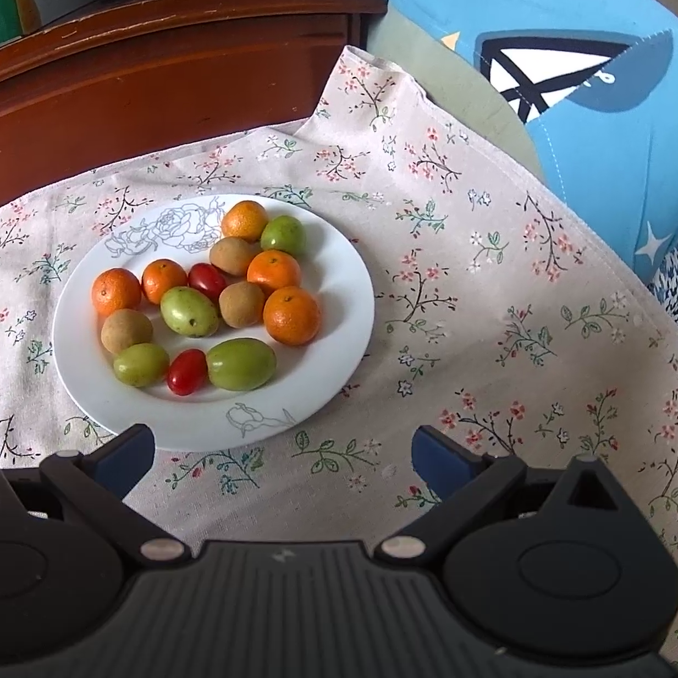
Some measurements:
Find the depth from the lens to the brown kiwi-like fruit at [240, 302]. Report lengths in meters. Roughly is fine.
Approximately 0.23 meters.
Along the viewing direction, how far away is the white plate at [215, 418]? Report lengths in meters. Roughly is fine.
Maybe 0.21 meters.
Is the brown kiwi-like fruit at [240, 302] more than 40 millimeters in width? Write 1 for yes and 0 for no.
0
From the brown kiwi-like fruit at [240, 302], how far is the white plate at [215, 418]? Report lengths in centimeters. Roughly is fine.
Estimated: 7 centimeters.
